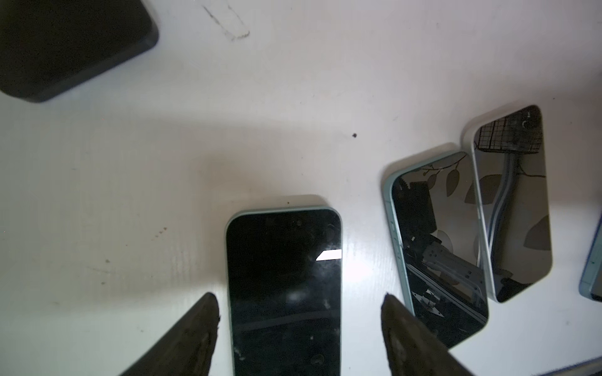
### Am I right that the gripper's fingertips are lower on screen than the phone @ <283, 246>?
Yes.

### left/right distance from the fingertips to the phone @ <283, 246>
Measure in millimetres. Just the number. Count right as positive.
-9

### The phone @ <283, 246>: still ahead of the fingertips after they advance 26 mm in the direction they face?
Yes.

